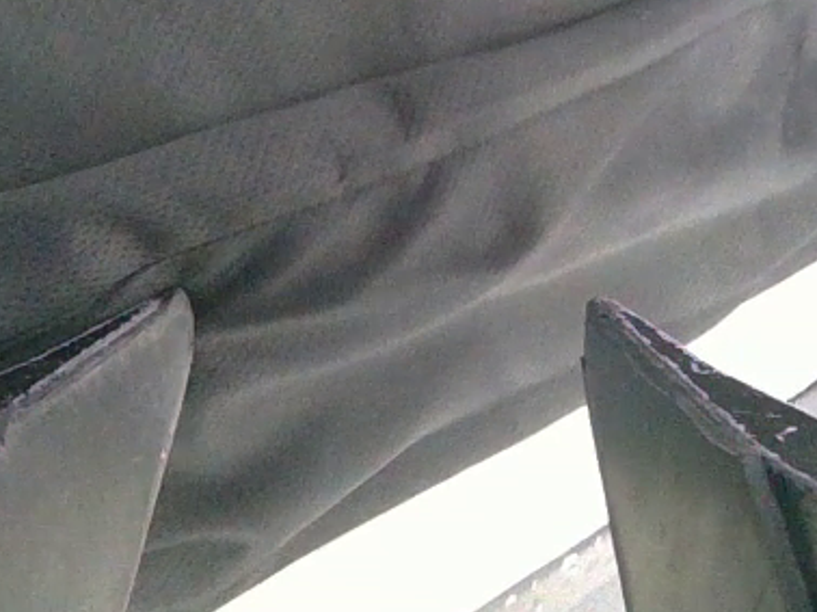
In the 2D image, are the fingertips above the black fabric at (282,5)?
no

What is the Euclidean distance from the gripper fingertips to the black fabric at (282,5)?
5.5 cm

